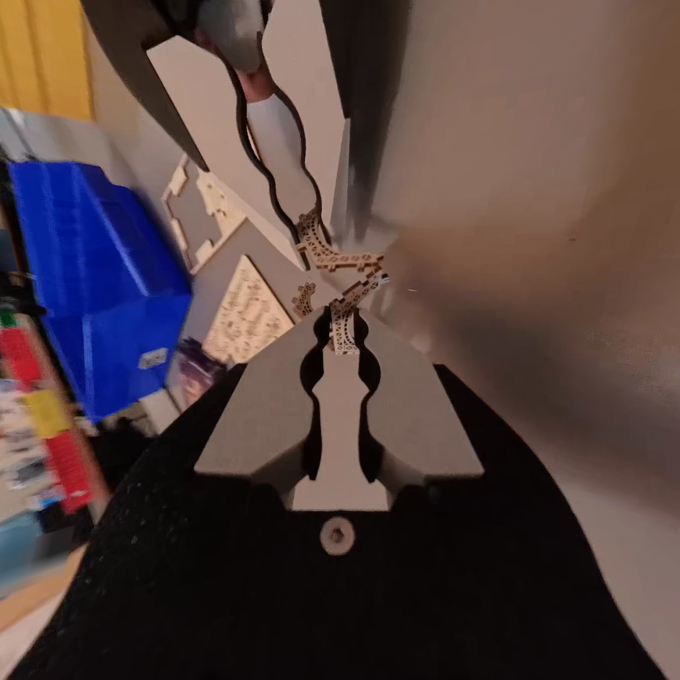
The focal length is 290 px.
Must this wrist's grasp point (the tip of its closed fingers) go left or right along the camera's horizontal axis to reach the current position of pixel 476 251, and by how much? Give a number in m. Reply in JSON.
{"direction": "right", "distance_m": 0.066}

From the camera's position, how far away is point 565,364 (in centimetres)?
12.8

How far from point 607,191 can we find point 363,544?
5.64 inches

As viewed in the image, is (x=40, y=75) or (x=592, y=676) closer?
(x=592, y=676)

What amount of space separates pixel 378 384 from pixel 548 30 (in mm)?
144

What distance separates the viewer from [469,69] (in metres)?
0.12

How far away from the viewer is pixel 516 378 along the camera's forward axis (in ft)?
0.47

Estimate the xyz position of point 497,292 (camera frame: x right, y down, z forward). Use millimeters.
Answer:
(76, -23, 138)

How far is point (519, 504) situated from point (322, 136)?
14.5 cm

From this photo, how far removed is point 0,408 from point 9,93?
7.399 feet

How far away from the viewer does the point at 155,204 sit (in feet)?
1.12

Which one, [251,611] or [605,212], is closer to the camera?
[251,611]

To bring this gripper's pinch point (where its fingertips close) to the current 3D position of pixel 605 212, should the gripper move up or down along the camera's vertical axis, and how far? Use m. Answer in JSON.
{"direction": "up", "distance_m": 0.034}

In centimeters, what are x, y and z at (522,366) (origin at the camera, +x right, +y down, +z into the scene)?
(8.9, 1.3, 13.9)

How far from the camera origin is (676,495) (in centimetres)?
11.6

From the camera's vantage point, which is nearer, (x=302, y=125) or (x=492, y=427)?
(x=492, y=427)

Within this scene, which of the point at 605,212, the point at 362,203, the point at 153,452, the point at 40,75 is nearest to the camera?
the point at 153,452

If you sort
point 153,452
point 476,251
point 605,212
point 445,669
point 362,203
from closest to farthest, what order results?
point 445,669 < point 153,452 < point 605,212 < point 476,251 < point 362,203

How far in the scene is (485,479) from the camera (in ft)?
0.21

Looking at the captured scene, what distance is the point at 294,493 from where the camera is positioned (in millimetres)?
306

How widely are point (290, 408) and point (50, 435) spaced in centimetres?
202.8

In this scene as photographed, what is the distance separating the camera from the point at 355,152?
16.5 cm

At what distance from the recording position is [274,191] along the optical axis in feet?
0.45

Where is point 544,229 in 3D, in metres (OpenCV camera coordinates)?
(0.086, -0.047, 0.120)

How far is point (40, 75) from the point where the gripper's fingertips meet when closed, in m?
0.52

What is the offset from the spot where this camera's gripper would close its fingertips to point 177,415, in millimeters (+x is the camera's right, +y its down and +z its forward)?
(-279, 144, 337)

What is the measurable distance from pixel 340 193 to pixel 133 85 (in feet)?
0.29
